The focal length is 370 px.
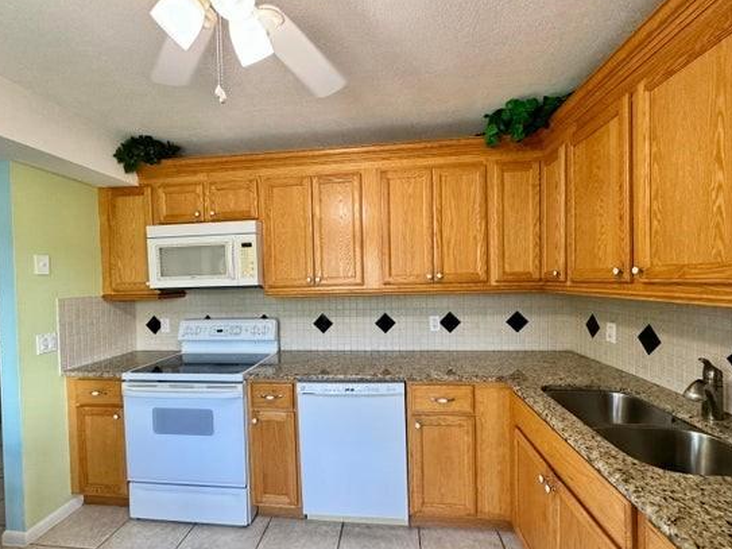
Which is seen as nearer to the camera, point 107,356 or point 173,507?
point 173,507

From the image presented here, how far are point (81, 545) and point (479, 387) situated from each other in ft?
7.75

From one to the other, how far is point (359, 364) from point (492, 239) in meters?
1.14

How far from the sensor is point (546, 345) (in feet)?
8.59

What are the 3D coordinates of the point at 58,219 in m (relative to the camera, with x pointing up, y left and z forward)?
(0.34, 1.94, 2.26)

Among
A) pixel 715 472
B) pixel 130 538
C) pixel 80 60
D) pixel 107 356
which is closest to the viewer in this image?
pixel 715 472

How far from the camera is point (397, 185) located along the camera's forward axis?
7.82 ft

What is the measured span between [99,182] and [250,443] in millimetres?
1994

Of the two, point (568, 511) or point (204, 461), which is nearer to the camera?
point (568, 511)

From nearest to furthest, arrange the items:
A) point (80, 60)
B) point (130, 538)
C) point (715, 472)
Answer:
point (715, 472) < point (80, 60) < point (130, 538)

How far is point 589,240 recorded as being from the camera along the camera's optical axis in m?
1.77

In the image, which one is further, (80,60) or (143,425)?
(143,425)

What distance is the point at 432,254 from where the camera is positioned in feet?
7.74

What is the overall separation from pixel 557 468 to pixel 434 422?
2.36ft

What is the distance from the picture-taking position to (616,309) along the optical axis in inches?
85.3

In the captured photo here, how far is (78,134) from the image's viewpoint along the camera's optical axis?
6.86ft

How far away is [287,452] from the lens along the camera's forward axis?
6.99ft

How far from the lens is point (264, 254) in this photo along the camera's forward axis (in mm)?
2459

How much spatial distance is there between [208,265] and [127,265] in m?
0.69

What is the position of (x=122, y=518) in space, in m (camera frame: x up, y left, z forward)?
(-1.51, 1.51, 2.16)

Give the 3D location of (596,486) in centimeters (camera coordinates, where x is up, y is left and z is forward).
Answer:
(-66, -71, 115)

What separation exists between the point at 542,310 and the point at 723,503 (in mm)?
1805

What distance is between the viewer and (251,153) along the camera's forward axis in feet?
8.17
